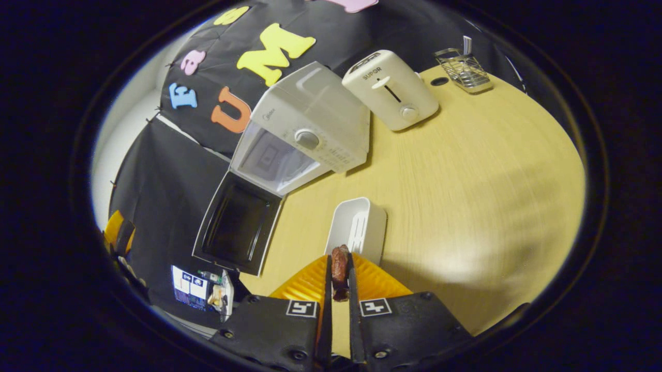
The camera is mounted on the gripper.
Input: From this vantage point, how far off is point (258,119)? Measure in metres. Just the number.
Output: 0.239
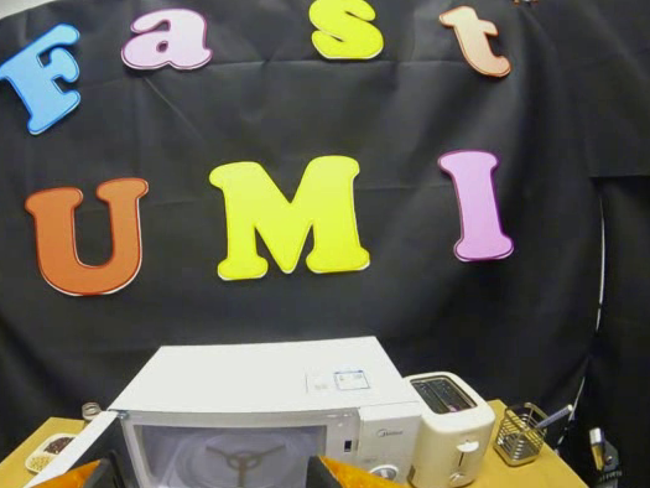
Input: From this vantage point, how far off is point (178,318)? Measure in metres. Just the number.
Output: 0.799
